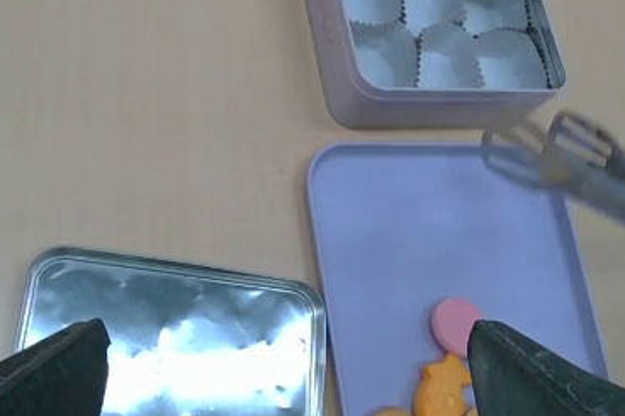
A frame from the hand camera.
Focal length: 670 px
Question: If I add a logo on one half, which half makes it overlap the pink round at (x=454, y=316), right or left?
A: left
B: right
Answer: B

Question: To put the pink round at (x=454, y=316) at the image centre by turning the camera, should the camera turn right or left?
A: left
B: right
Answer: B

